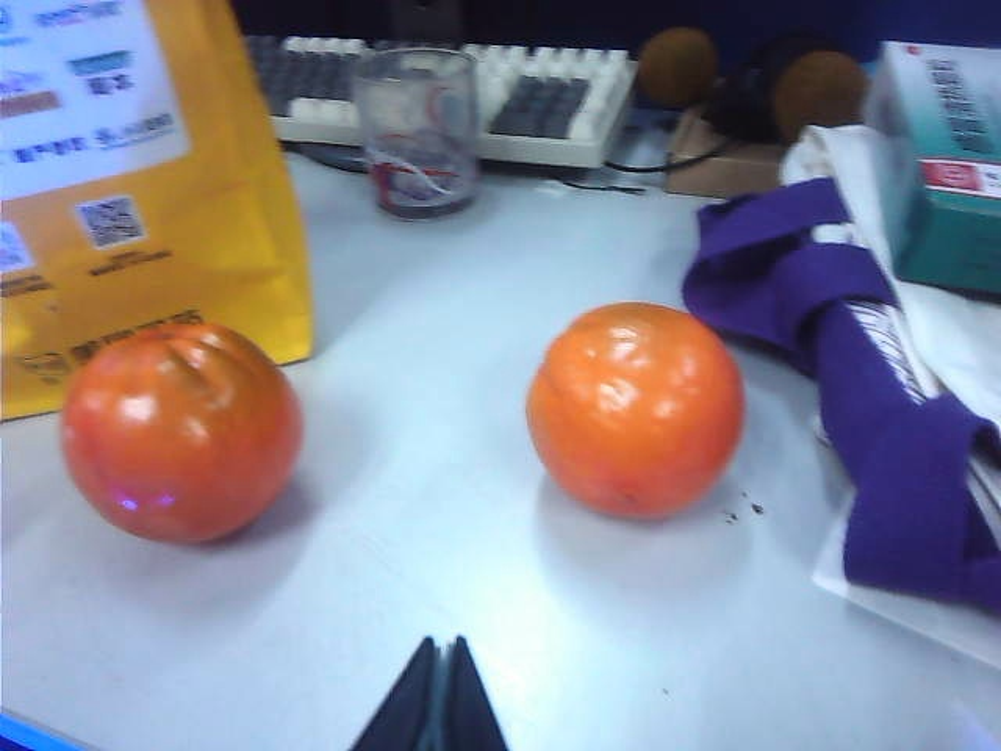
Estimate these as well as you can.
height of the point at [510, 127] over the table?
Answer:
3.8 cm.
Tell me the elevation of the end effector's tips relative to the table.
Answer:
12.3 cm.
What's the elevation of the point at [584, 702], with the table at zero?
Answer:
0.0 cm.
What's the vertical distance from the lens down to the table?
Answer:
21.1 cm.
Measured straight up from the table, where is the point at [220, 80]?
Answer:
13.5 cm.
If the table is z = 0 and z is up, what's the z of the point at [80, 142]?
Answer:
12.4 cm.
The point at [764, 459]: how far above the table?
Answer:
0.0 cm.
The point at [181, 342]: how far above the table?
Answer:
7.5 cm.
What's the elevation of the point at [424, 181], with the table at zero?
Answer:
2.7 cm.
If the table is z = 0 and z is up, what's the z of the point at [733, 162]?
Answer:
2.5 cm.
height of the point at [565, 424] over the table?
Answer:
5.2 cm.
